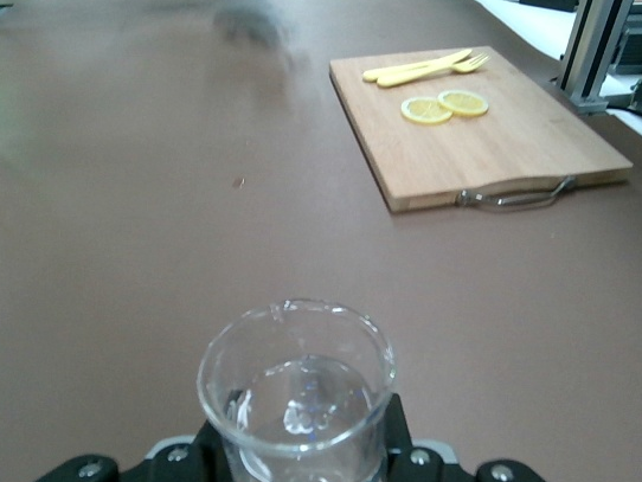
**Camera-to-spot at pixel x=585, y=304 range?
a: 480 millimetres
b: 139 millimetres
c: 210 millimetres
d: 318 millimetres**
d

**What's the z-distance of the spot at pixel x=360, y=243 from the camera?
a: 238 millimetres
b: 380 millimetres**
b

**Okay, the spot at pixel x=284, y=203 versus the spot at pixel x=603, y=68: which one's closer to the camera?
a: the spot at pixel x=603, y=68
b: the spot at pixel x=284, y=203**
b

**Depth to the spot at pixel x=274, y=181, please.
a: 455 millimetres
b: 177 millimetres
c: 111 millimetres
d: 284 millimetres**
a

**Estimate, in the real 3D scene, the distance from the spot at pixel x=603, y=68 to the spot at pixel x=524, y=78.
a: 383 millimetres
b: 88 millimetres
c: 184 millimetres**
b

